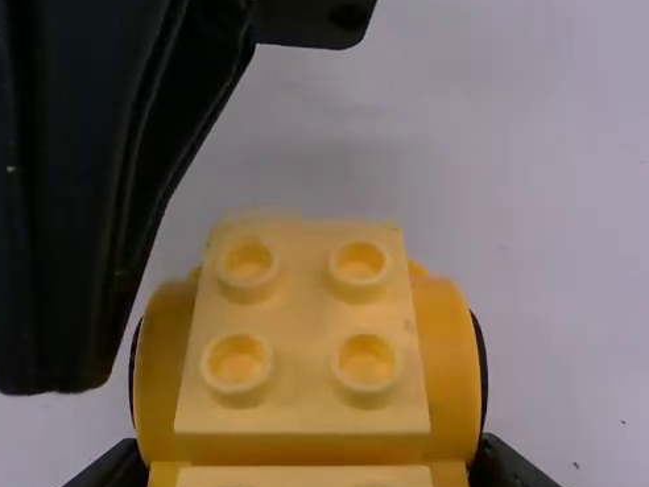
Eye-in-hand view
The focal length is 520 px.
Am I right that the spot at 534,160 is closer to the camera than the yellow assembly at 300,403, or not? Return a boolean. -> False
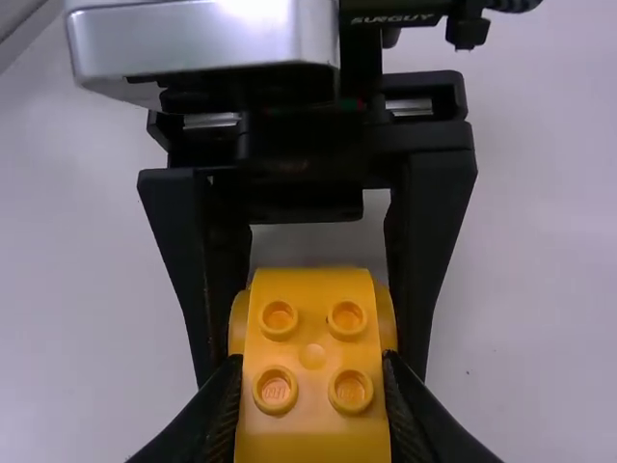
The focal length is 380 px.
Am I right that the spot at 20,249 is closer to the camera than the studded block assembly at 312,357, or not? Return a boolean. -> False
